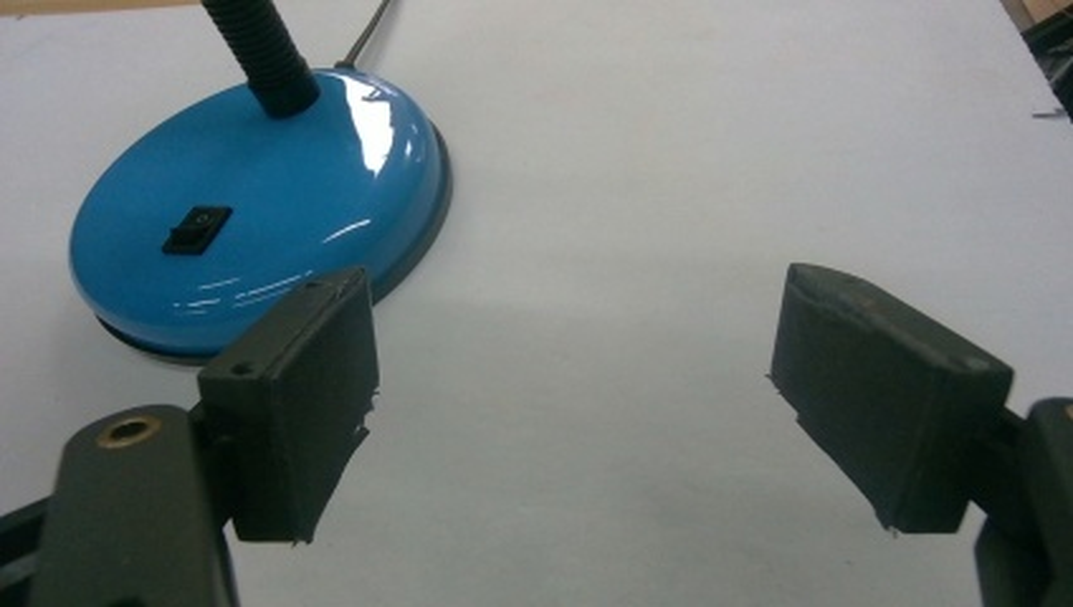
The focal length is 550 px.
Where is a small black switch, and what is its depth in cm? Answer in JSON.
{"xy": [191, 233], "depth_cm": 17.7}
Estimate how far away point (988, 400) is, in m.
0.07
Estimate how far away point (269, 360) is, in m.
0.07
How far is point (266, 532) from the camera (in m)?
0.07
